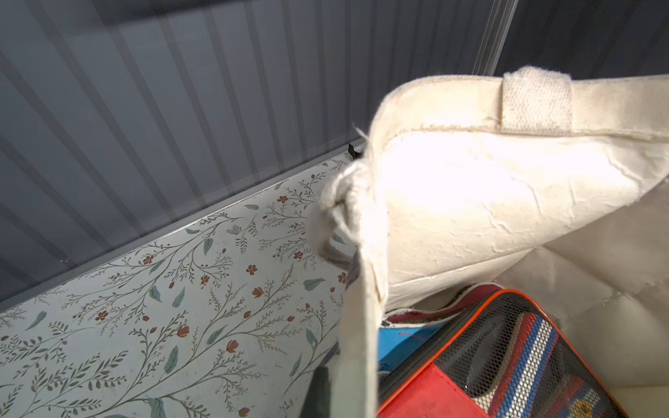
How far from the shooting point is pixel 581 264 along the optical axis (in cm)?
23.0

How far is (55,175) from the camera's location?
15.05 inches

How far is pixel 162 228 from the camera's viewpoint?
48.7 cm

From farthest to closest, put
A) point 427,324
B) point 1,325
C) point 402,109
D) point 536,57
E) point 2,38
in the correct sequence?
point 536,57 > point 1,325 > point 2,38 > point 427,324 > point 402,109

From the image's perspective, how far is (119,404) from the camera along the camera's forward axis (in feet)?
1.035

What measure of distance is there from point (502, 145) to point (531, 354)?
0.176m

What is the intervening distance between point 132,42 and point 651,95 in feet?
1.568

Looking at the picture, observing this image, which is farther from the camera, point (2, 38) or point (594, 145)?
point (2, 38)

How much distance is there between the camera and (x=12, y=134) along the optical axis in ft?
1.106

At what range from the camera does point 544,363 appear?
0.227 meters

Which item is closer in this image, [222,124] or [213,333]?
[213,333]

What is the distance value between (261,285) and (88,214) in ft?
0.966

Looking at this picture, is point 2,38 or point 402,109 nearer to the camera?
point 402,109

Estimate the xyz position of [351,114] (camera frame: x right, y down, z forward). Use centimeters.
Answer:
(3.5, -18.8, 60.7)

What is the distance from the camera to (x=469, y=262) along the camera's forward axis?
22.1 centimetres

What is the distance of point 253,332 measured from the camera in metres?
0.366

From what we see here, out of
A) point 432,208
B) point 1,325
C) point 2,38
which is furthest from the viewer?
point 1,325

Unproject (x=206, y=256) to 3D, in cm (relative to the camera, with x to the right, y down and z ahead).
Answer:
(-20.7, 7.3, 44.7)

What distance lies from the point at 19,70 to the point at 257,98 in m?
0.277

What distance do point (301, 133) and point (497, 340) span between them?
459mm

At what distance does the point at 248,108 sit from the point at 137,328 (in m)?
0.352

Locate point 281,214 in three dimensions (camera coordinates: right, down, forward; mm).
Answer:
(-96, 11, 501)

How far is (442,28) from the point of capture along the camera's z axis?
2.008ft
